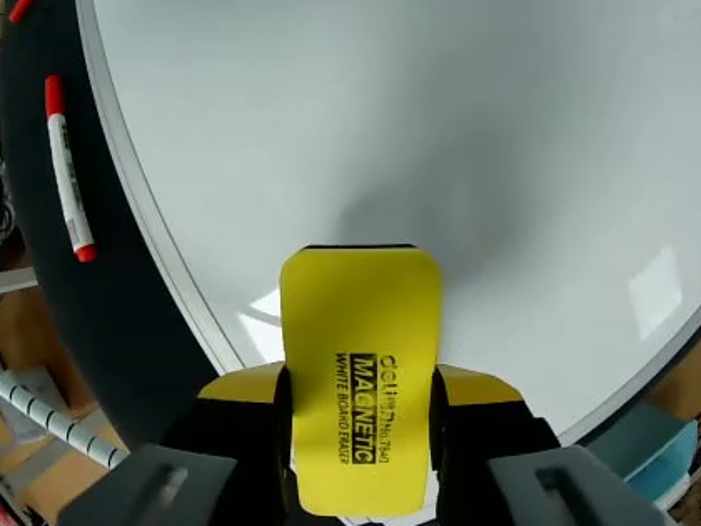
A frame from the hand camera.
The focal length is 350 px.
[request] Compute the depth of point (533, 321) in camera coordinates. [inches] Use a full sentence.
[reply] The picture puts point (533, 321) at a depth of 6.9 inches.
[request] depth from camera for point (383, 171)
[inches] Use a full sentence.
[reply] Along the camera's viewing axis, point (383, 171) is 6.6 inches out.
[request] how far the eraser near (361, 361) from point (184, 456)
[inches] Use a full sentence.
[reply] The actual distance between the eraser near (361, 361) and point (184, 456) is close to 2.2 inches.
[request] How far from point (197, 96) is point (468, 396)? [inches] Use a full sentence.
[reply] The estimated distance from point (197, 96) to point (468, 396) is 7.5 inches.
[request] Is the distance from the camera to point (184, 456) greater than the distance to point (468, 396)? Yes or no?
[reply] No.
[request] The eraser near (361, 361) is how far from the camera? [inches] Use a full sentence.
[reply] In camera coordinates, the eraser near (361, 361) has a depth of 3.9 inches.
[request] Estimate the real-world distance between point (383, 171) and point (626, 166). [inches] Use a full sentence.
[reply] Point (383, 171) and point (626, 166) sit about 6.0 inches from each other.
